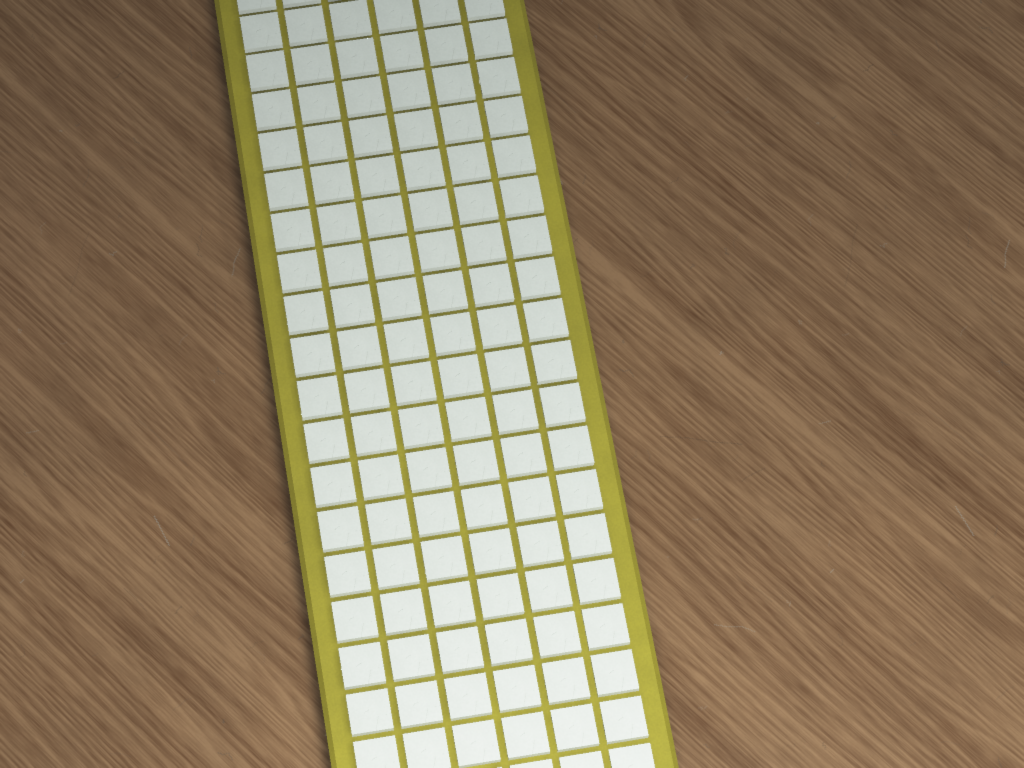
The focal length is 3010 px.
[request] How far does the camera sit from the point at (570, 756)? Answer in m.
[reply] Around 1.14 metres
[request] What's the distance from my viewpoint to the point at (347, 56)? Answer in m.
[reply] Around 1.26 metres
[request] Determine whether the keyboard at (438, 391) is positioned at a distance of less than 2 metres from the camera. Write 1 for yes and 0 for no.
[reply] 1
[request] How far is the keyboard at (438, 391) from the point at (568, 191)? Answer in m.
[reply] Around 0.11 metres
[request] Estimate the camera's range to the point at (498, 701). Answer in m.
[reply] Around 1.15 metres
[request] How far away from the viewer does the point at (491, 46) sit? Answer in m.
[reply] Around 1.27 metres
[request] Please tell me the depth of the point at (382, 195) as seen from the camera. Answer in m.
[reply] Around 1.24 metres
